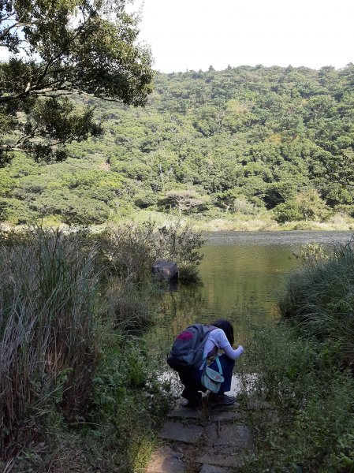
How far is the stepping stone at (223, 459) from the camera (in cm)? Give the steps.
Opposite edges: (197, 457), (243, 460)
Physical span ≈ 27.8 cm
Span in the image = √((243 - 197)² + (460 - 457)²) = 46 px
Focal length ≈ 440 px
Distance from the camera = focal length × physical span / span in the image = 440 × 27.8 / 46 = 265.9 cm
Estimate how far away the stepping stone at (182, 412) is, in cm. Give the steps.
Opposite edges: (169, 413), (201, 416)
Physical span ≈ 24.3 cm
Span in the image = √((201 - 169)² + (416 - 413)²) = 32 px
Distance from the camera = focal length × physical span / span in the image = 440 × 24.3 / 32 = 334.1 cm
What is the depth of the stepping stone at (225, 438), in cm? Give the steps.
Opposite edges: (205, 433), (251, 438)
Physical span ≈ 30.9 cm
Span in the image = √((251 - 205)² + (438 - 433)²) = 46 px
Distance from the camera = focal length × physical span / span in the image = 440 × 30.9 / 46 = 295.6 cm
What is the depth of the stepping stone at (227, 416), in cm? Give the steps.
Opposite edges: (210, 418), (240, 415)
Physical span ≈ 22.4 cm
Span in the image = √((240 - 210)² + (418 - 415)²) = 30 px
Distance from the camera = focal length × physical span / span in the image = 440 × 22.4 / 30 = 328.5 cm
